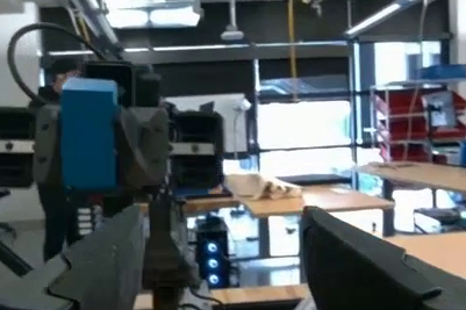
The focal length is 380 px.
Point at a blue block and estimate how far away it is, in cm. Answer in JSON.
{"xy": [88, 93], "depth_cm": 21.2}
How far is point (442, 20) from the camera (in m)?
4.596
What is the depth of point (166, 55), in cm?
466.8
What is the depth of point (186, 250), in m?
0.686
